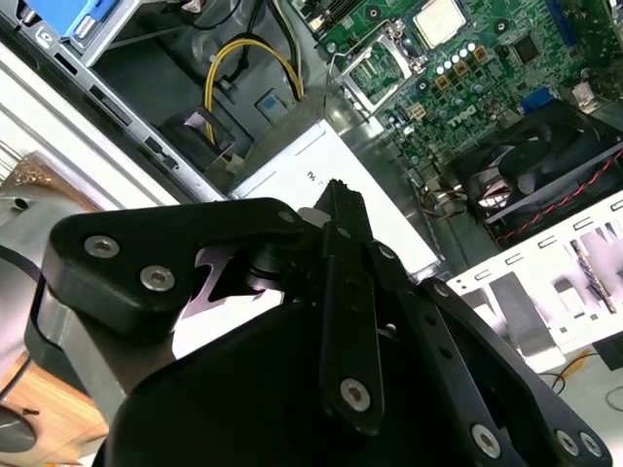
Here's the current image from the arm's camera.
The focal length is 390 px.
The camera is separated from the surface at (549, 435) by 7.7 cm.
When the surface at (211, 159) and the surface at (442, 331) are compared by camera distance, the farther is the surface at (211, 159).
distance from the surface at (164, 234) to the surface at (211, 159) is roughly 16.7 cm
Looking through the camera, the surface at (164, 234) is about 8.6 cm away.
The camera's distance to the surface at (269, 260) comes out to 10.9 cm.
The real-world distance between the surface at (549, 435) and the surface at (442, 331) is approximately 2.8 cm.
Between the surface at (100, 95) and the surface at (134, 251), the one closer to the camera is the surface at (134, 251).
